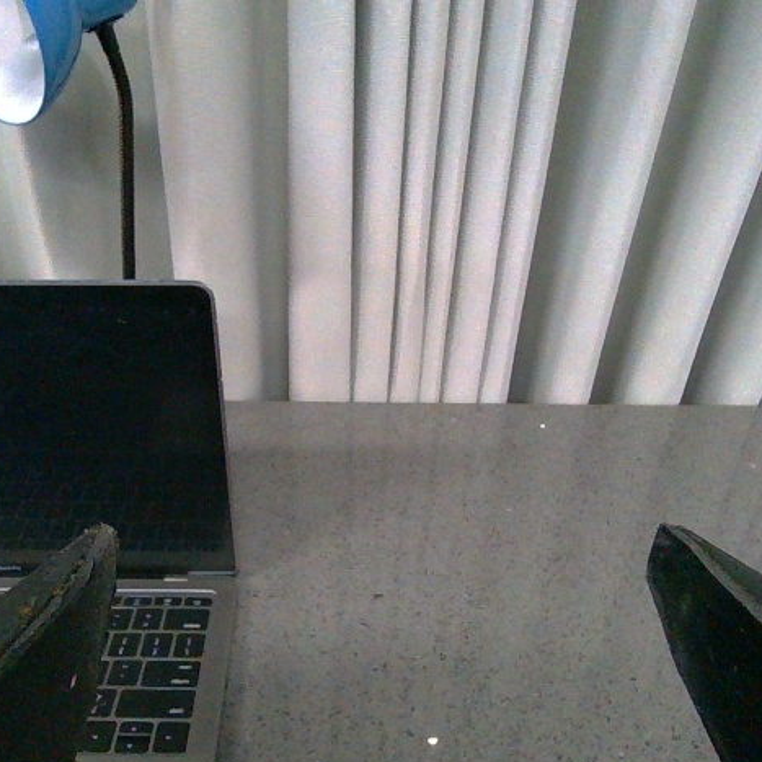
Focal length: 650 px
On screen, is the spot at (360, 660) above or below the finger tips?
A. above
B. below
B
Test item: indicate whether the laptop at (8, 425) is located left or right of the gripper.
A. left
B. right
A
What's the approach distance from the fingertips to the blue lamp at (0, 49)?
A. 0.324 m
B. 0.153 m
A
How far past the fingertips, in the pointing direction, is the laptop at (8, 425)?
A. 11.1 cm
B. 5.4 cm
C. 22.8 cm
C
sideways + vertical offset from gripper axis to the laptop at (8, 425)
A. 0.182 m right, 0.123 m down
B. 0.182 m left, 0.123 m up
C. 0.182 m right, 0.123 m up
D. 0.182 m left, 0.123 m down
D
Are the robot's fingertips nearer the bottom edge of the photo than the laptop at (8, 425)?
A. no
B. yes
B
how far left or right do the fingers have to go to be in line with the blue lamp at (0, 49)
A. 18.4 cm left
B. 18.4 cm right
A
